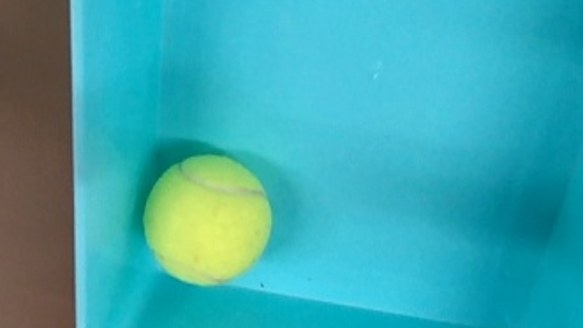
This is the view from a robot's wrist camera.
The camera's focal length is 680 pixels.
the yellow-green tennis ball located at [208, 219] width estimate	2.4in
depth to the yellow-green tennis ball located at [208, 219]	12.7in
